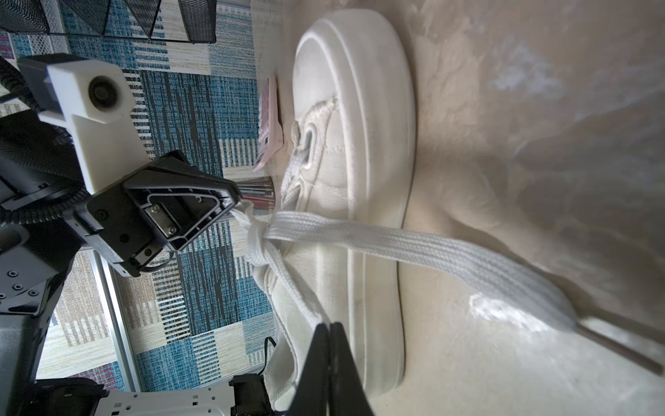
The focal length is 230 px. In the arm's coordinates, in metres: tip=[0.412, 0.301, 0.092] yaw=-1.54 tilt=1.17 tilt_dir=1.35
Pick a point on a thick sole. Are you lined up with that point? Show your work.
Thick sole: pixel (356, 38)
Where the gripper would land if it went straight down: (451, 293)
Offset right in the image ~ -0.046 m
Offset up in the image ~ 0.121 m
Image right, in the arm's axes = (cos(yaw), sin(yaw)) = (cos(-1.54), sin(-1.54)) = (0.031, -1.000)
Image up, in the arm's axes = (-sin(yaw), cos(yaw)) = (1.000, 0.031)
Move = offset right * image right + offset up * image up = -0.046 * (0.031, -1.000) + 0.121 * (1.000, 0.031) = (0.120, 0.050) m
New position = tip + move = (0.412, 0.301) + (0.120, 0.050) = (0.532, 0.351) m
Distance to move = sqrt(0.120**2 + 0.050**2) = 0.130 m
Lined up (within 0.02 m)? 0.130 >= 0.02, so no
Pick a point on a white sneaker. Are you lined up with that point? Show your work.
White sneaker: pixel (347, 176)
Where the gripper would land if it went straight down: (451, 293)
Offset right in the image ~ -0.038 m
Offset up in the image ~ 0.055 m
Image right, in the arm's axes = (cos(yaw), sin(yaw)) = (cos(-1.54), sin(-1.54)) = (0.031, -1.000)
Image up, in the arm's axes = (-sin(yaw), cos(yaw)) = (1.000, 0.031)
Move = offset right * image right + offset up * image up = -0.038 * (0.031, -1.000) + 0.055 * (1.000, 0.031) = (0.054, 0.040) m
New position = tip + move = (0.412, 0.301) + (0.054, 0.040) = (0.466, 0.341) m
Distance to move = sqrt(0.054**2 + 0.040**2) = 0.067 m
Lined up (within 0.02 m)? 0.067 >= 0.02, so no
